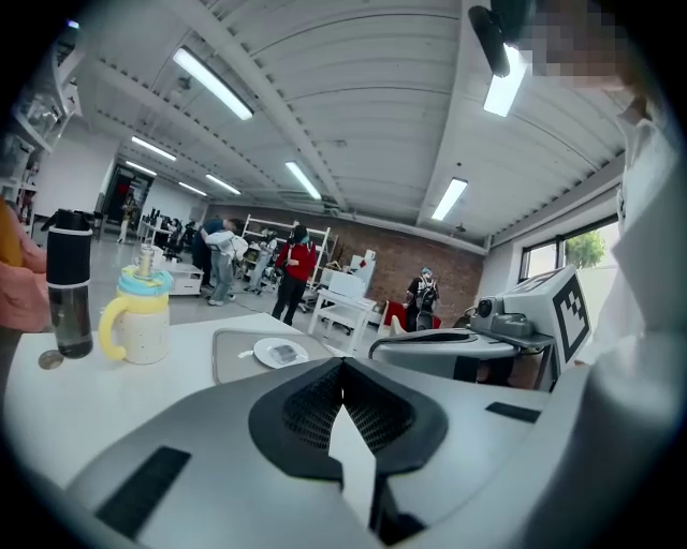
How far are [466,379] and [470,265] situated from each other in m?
4.064

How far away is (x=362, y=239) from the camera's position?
3.951 meters

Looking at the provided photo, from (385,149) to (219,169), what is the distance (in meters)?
4.409

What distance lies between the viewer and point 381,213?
3.798 m

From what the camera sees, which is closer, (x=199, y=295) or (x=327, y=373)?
(x=327, y=373)

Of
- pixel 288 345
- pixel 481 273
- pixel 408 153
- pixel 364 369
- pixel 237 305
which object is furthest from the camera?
pixel 481 273

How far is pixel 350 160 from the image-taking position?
2.366m

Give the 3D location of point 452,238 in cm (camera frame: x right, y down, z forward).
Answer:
(239.7, -86.2, 313.2)

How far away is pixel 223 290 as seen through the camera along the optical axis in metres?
2.120

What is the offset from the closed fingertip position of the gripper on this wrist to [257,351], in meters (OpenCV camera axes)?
(-0.259, 0.161, 0.307)

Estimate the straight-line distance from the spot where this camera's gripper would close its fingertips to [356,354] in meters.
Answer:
2.462

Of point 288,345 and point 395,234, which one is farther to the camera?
point 395,234

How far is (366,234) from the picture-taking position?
3936 millimetres

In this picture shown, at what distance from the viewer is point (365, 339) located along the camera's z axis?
2895 millimetres

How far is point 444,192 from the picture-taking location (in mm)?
2052

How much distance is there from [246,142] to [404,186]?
3113 mm

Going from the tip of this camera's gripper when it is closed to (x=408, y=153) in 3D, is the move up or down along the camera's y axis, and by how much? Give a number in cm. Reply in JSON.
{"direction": "up", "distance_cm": 173.8}

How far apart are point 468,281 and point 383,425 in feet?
13.236

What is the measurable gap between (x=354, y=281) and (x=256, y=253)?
285.0 cm

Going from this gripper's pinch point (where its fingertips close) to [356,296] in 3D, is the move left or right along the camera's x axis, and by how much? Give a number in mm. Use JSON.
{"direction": "right", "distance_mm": 170}

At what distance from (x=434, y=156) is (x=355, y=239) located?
8.458 feet

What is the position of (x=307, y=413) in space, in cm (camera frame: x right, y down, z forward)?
(-1.8, 7.0, 6.8)

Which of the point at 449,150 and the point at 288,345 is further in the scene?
the point at 449,150

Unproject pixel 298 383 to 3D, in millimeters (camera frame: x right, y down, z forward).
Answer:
(-22, 52, 70)

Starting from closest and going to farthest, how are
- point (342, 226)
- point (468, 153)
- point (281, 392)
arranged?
point (281, 392), point (468, 153), point (342, 226)

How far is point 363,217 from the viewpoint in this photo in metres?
3.903

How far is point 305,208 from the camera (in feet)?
13.939
